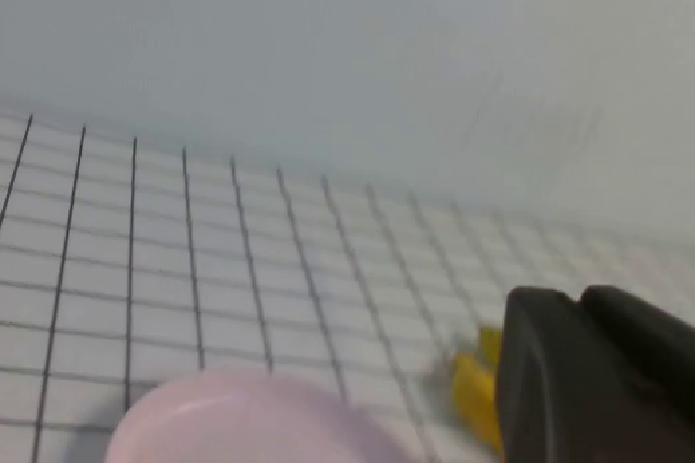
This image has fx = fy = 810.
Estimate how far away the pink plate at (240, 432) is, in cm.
48.4
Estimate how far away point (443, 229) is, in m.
0.763
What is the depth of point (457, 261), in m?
0.716
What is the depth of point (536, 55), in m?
0.752
